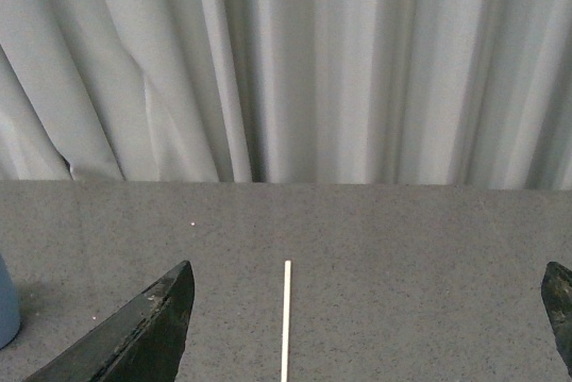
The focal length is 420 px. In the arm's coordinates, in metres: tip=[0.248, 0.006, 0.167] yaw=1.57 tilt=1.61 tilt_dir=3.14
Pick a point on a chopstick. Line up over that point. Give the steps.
Chopstick: pixel (285, 343)
Where the gripper would land: below the picture
Offset right in the picture ≈ -0.051 m
Offset up in the picture ≈ 0.216 m
Picture right, in the arm's axes = (cos(yaw), sin(yaw)) = (cos(1.57), sin(1.57)) = (0.001, 1.000)
Picture up, in the arm's axes = (-sin(yaw), cos(yaw)) = (-1.000, 0.001)
Move = offset right × picture right + offset up × picture up = -0.051 × (0.001, 1.000) + 0.216 × (-1.000, 0.001) = (-0.216, -0.051) m
Goal = tip + move = (0.248, 0.006) + (-0.216, -0.051) = (0.032, -0.045) m
Distance to move = √((-0.216)² + (-0.051)²) = 0.222 m
Already lined up (within 0.02 m)? 0.222 ≥ 0.02, so no
